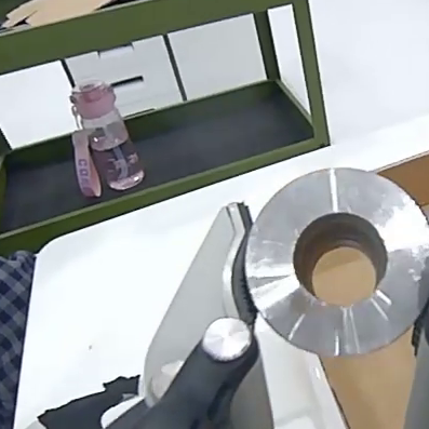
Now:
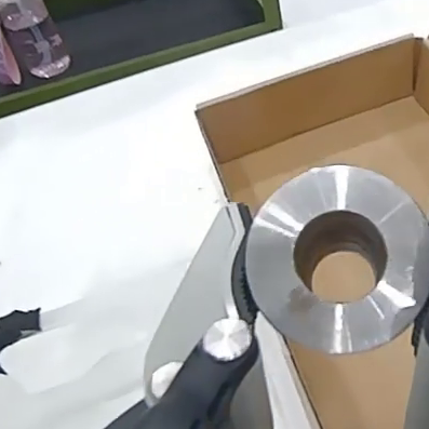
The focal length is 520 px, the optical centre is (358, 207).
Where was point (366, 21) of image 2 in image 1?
[404, 135]
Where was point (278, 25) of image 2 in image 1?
[326, 141]
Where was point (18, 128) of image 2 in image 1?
[106, 232]
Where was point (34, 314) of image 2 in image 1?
[134, 381]
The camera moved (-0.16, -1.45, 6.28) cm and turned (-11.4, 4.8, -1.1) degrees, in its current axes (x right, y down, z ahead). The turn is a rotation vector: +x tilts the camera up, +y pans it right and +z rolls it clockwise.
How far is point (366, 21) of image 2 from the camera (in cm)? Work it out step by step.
Same point in image 1: (404, 135)
Lens distortion: small
With the camera's turn undone = (404, 135) rotated by (11.4, -4.8, 1.1) degrees = (364, 26)
Disparity in y = 26 - 21 = 5 px, too small to triangulate
Depth by eye ≈ 61.4 cm
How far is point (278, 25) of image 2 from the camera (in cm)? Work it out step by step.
Same point in image 1: (326, 141)
Lens distortion: small
With the camera's turn undone = (326, 141) rotated by (11.4, -4.8, 1.1) degrees = (282, 29)
Disparity in x = 282 - 278 = 4 px, too small to triangulate
Depth by eye ≈ 91.4 cm
